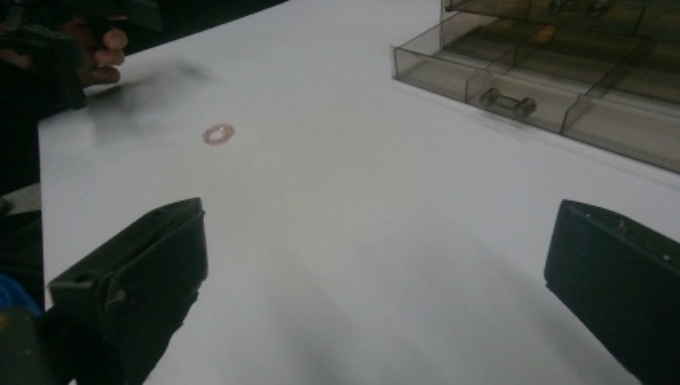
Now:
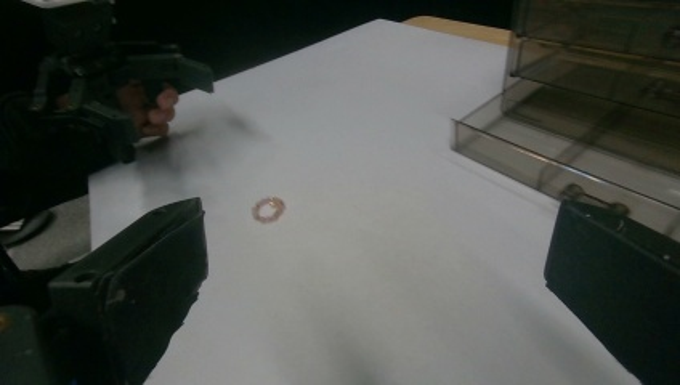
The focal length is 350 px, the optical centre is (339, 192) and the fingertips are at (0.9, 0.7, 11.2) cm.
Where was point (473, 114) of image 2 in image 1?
[412, 41]
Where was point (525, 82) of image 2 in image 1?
[460, 15]
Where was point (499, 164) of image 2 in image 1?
[434, 86]
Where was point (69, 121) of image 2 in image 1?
[9, 43]
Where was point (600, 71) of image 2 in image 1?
out of view
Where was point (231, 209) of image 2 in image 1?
[182, 136]
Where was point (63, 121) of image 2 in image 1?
[2, 43]
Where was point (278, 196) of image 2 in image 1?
[228, 122]
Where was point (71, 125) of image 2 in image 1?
[11, 52]
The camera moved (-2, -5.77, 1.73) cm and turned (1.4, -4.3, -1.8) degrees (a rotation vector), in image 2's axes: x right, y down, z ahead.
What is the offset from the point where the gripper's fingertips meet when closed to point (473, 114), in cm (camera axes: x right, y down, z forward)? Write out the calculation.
Match in image 1: (412, 41)
Lens distortion: small
With the camera's turn undone = (412, 41) rotated by (-1.4, 4.3, 1.8) degrees = (444, 51)
Parallax in y = 51 - 114 = -63 px
Pixels from centre = 51 - 192 = -141 px
Depth = (focal length * move down - pixels from centre * move ahead) / parallax = (350 * (-5.77) - (-141) * 1.73) / (-63) = (-2019.5 - (-243.93)) / (-63) = -1775.57 / (-63) = 28.2 cm
Right of the camera = (x - centre x) * depth / focal length = (473 - 339) * 28.2 / 350 = 10.8 cm
Down from the camera = (y - centre y) * depth / focal length = (114 - 192) * 28.2 / 350 = -6.3 cm
From the fingertips = (right, down, depth) - fingertips = (10.8, -6.3, 28.2) - (0.9, 0.7, 11.2) = (9.9, -7.0, 17.0) cm
Between the fingers? no
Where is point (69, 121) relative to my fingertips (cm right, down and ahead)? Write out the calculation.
Match in image 1: (9, 43)
Lens distortion: small
With the camera's turn undone = (9, 43) rotated by (-1.4, 4.3, 1.8) degrees = (63, 53)
Parallax in y = 53 - 121 = -68 px
Pixels from centre = 53 - 192 = -139 px
Depth = (focal length * move down - pixels from centre * move ahead) / parallax = (350 * (-5.77) - (-139) * 1.73) / (-68) = (-2019.5 - (-240.47)) / (-68) = -1779.03 / (-68) = 26.2 cm
Right of the camera ≈ -20.4 cm
Down from the camera ≈ -5.4 cm
From the fingertips = (right, down, depth) - fingertips = (-20.4, -5.4, 26.2) - (0.9, 0.7, 11.2) = (-21.3, -6.1, 15.0) cm
Between the fingers? no
